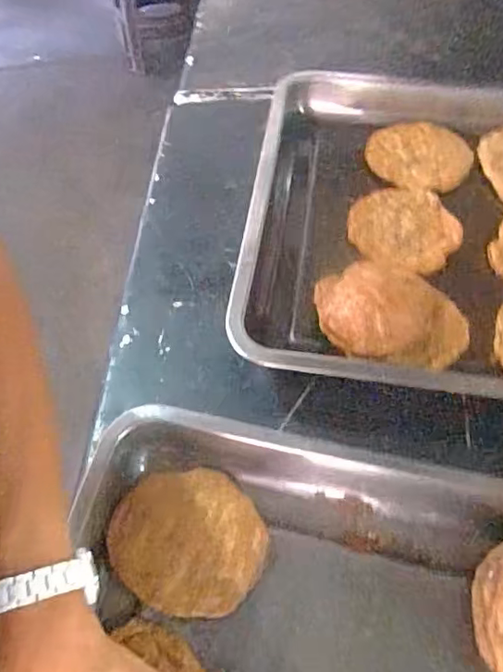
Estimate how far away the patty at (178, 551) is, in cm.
39.8
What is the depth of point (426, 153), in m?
0.596
